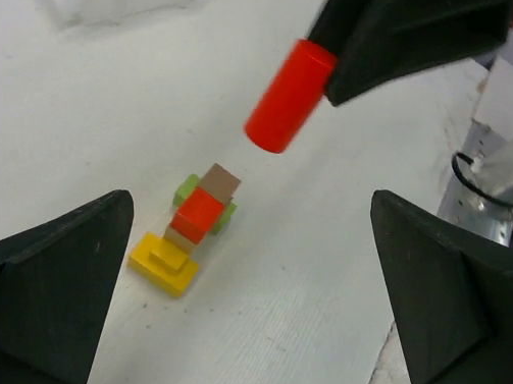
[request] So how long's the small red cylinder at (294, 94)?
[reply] About 5.9 centimetres, I think.
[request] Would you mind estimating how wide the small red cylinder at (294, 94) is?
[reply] Around 2.5 centimetres, I'd say.
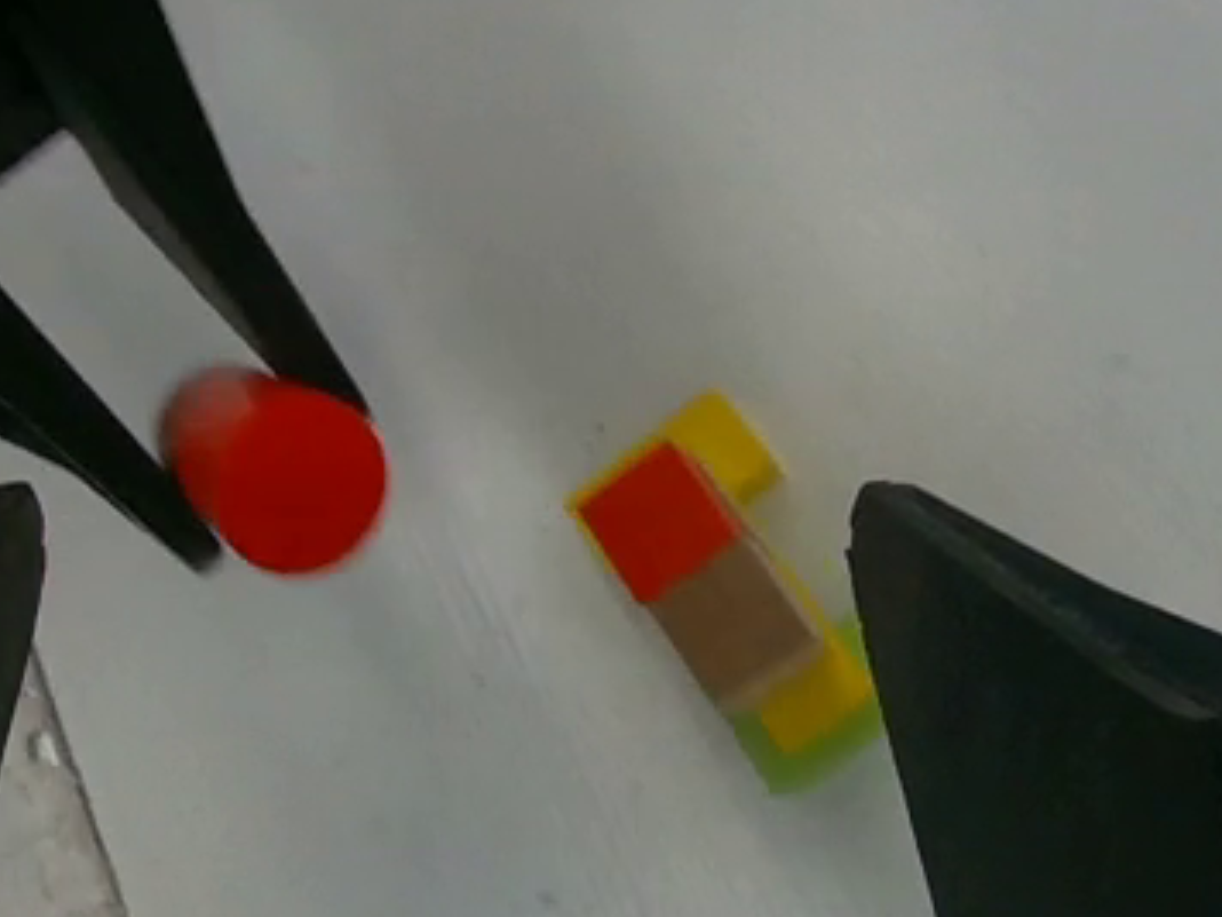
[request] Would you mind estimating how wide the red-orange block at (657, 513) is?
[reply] Around 2.6 centimetres, I'd say.
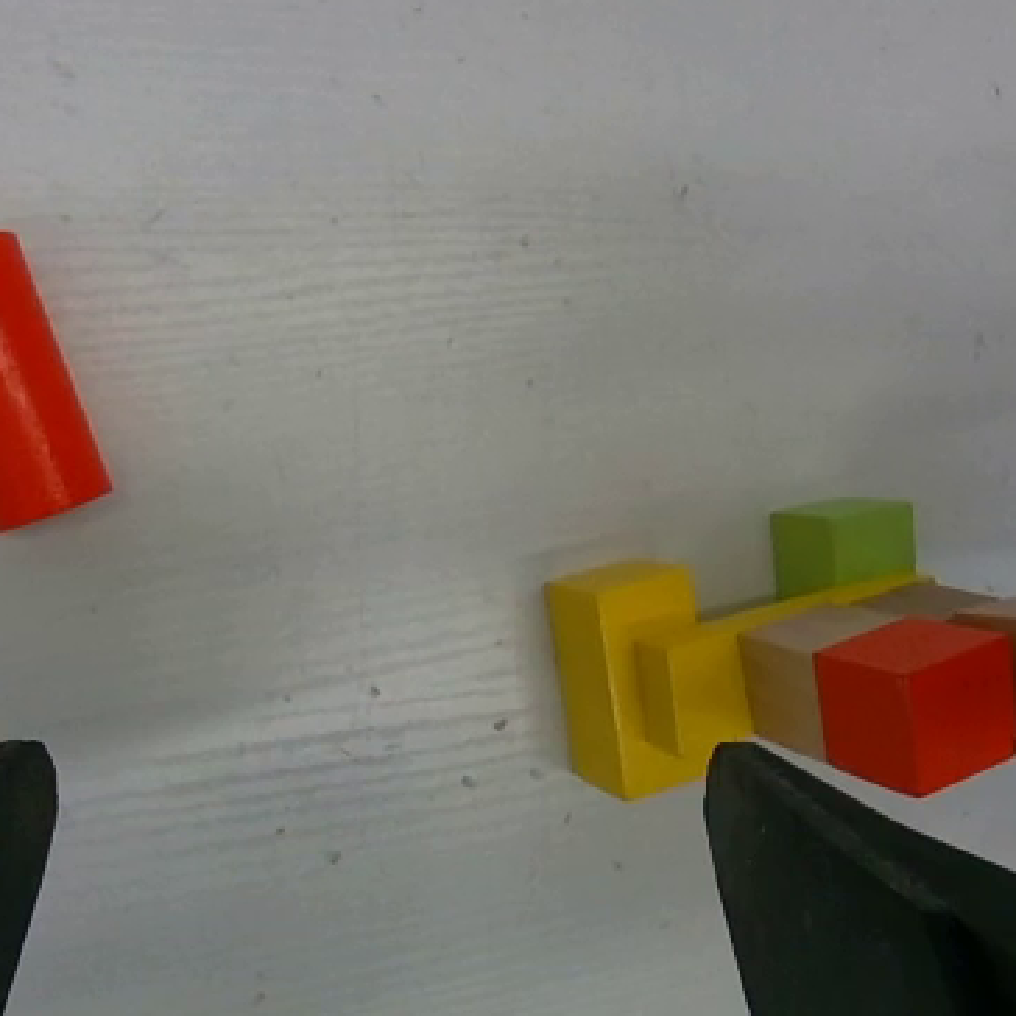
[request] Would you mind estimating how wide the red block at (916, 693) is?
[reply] Around 3.6 centimetres, I'd say.
